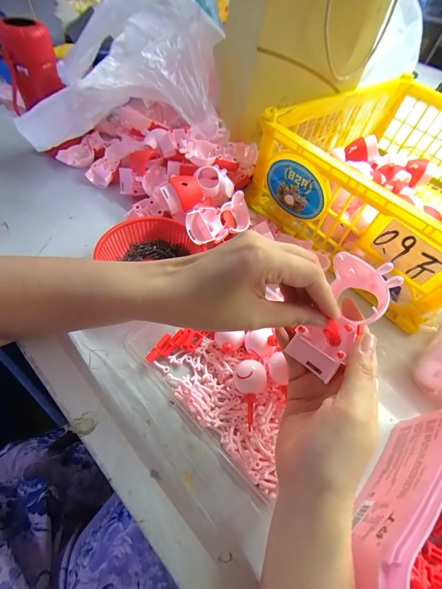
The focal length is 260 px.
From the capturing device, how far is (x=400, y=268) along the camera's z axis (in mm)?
338

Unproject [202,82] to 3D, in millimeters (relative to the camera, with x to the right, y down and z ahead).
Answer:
(-28, -328, 410)

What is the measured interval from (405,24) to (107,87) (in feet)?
3.110

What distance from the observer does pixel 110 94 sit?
1.244 feet

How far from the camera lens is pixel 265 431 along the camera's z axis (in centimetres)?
25.6

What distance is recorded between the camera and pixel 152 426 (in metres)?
0.270

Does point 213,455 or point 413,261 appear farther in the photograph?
point 413,261

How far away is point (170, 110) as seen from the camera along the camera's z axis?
54.4 cm

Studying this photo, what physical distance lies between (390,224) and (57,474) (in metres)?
0.604

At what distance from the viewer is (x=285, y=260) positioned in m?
0.169

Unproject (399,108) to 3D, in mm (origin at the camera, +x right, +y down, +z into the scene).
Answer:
(403, -421, 597)

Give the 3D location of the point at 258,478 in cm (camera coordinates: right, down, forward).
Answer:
(3.4, 17.0, 24.4)

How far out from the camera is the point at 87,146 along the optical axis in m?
0.521

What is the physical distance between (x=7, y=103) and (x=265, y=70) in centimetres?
61.9

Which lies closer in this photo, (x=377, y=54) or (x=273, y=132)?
(x=273, y=132)

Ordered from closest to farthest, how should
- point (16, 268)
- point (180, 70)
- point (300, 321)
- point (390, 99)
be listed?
point (300, 321) < point (16, 268) < point (180, 70) < point (390, 99)

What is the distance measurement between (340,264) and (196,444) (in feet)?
0.731

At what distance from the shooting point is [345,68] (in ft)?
1.411

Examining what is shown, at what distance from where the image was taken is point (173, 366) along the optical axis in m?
0.304

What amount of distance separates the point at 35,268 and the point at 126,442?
0.614 ft

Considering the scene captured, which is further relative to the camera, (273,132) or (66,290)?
(273,132)

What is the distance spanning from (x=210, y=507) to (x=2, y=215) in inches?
19.15

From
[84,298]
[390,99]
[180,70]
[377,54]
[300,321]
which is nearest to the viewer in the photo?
[300,321]
